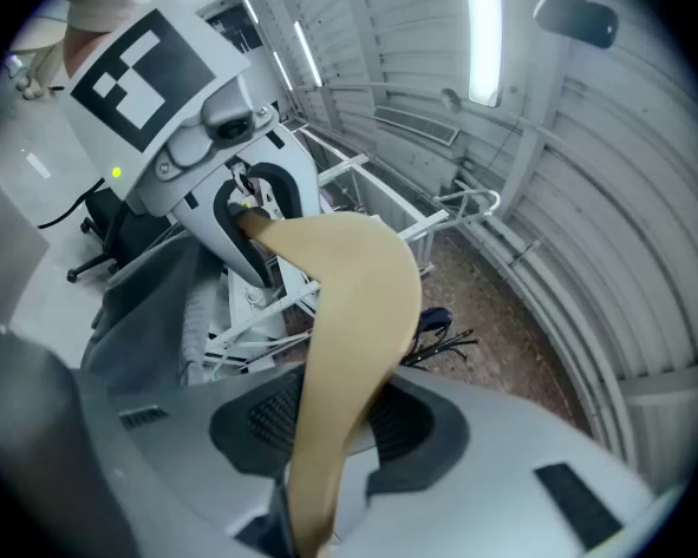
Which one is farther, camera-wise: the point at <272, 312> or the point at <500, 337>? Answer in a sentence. Of the point at <272, 312> and the point at <500, 337>, the camera is farther from the point at <500, 337>.
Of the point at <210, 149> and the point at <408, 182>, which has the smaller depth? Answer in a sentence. Between the point at <210, 149> and the point at <408, 182>, the one that comes first in depth is the point at <210, 149>.
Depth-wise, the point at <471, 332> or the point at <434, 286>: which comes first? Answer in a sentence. The nearer to the camera, of the point at <471, 332> and the point at <434, 286>, is the point at <471, 332>.
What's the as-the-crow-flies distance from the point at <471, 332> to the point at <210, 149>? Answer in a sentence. distance from the point at <471, 332> to the point at <210, 149> is roughly 43.1 inches
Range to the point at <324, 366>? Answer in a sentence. The picture puts the point at <324, 366> at a depth of 3.4 inches.
